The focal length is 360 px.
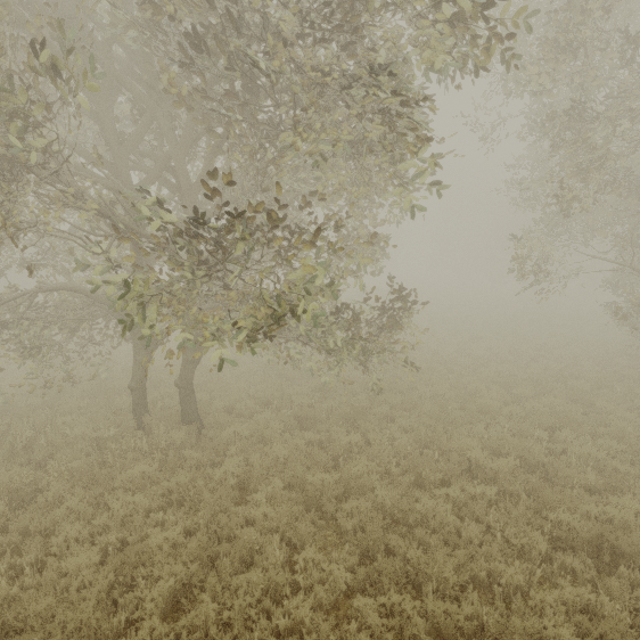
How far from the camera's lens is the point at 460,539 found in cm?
582

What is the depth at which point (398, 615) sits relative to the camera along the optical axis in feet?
15.6

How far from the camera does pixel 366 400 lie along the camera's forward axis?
1148 cm

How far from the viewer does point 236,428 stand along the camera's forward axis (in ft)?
29.9

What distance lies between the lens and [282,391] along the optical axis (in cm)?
1277

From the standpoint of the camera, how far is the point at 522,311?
93.0ft

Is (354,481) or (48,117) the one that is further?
(354,481)

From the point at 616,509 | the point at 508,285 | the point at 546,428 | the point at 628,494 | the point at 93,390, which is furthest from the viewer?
the point at 508,285

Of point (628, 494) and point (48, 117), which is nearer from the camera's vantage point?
point (48, 117)

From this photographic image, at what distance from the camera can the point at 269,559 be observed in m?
5.41

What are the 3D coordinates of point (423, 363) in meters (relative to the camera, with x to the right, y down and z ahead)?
(4.12, 1.80, 14.67)

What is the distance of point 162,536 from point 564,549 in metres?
6.75

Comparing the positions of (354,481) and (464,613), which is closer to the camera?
(464,613)

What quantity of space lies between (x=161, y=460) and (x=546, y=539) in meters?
7.68

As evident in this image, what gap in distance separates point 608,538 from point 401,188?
248 inches

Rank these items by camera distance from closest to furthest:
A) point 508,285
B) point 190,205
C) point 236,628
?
point 236,628, point 190,205, point 508,285

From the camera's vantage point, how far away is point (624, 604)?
197 inches

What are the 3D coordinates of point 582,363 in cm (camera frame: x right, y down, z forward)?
(1084, 186, 1527)

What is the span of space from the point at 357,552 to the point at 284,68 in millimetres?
7050

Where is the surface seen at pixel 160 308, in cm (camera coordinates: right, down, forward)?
(-290, -20, 653)

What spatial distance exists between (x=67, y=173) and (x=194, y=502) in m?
6.01

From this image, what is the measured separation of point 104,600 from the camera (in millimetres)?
4662

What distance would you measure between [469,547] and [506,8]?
7599 millimetres
